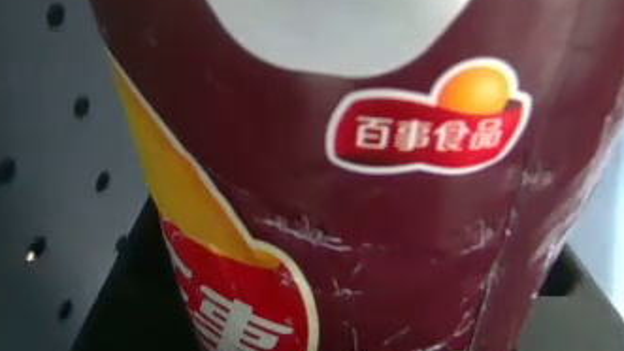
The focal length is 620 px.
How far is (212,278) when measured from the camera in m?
0.063

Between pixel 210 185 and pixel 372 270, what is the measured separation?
0.017 m

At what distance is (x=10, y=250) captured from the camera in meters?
0.136

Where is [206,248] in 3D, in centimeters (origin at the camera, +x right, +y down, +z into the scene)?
(-1.0, 0.7, 6.0)

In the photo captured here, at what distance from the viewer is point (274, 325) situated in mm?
63

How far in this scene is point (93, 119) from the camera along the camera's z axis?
0.151 meters

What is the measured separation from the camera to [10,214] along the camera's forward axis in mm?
133

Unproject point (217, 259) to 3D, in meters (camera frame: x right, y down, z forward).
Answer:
(-0.009, 0.008, 0.060)

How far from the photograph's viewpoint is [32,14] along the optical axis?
12.2 centimetres

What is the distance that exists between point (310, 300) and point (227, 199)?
1.4 cm

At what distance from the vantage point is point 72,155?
147 mm

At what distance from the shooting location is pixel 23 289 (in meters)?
0.144

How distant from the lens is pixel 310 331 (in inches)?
2.48

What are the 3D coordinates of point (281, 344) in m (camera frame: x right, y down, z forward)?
(-0.003, 0.017, 0.065)
